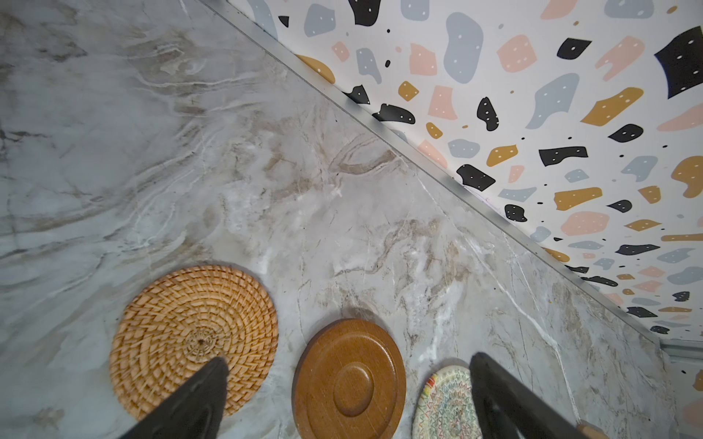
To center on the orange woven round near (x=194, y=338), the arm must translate left.
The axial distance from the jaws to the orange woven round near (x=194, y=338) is 69mm.
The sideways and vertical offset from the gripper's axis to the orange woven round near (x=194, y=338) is 110mm left and 59mm down.
